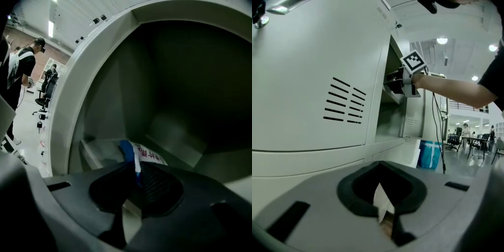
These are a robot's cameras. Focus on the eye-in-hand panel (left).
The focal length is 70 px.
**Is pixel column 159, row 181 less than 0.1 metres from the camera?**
yes

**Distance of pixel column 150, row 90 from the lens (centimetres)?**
22.3 centimetres

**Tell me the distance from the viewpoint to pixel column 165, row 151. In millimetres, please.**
346 millimetres

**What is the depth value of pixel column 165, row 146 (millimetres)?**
355 millimetres

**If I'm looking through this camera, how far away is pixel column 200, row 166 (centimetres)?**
21.3 centimetres

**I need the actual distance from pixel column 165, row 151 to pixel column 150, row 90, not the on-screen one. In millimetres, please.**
311 millimetres

